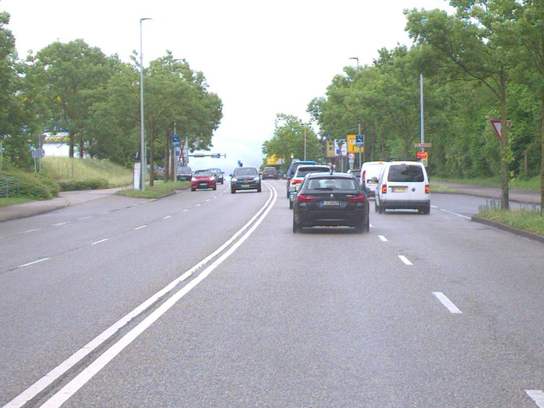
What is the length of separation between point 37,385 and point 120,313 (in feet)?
17.7

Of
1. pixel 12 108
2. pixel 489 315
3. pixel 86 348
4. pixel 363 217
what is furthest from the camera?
pixel 12 108

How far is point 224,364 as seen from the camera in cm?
1269

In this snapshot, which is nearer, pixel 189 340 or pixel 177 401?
pixel 177 401

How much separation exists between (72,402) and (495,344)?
489 centimetres

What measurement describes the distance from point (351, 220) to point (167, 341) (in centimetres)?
2448

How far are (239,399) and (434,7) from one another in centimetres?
3774

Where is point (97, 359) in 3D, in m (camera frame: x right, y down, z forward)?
(-1.38, 1.22, 13.13)

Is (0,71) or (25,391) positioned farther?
(0,71)

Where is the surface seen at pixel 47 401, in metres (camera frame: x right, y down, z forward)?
(-1.47, 1.29, 10.88)

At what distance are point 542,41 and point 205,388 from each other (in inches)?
1166

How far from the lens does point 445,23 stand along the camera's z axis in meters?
47.3

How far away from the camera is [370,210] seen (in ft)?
126

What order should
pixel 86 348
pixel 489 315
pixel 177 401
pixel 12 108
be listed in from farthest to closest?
pixel 12 108 → pixel 489 315 → pixel 86 348 → pixel 177 401

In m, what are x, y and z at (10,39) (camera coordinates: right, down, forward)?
(-9.53, -5.95, 60.48)

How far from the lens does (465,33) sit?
47.1m

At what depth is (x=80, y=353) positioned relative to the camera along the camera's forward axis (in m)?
13.3

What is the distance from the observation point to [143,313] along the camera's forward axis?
16.9 m

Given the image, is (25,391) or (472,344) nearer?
(25,391)

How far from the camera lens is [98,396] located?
35.6 ft

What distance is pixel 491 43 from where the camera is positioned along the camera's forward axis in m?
46.9

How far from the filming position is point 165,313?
16.9m

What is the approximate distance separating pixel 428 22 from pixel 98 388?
37.2 metres
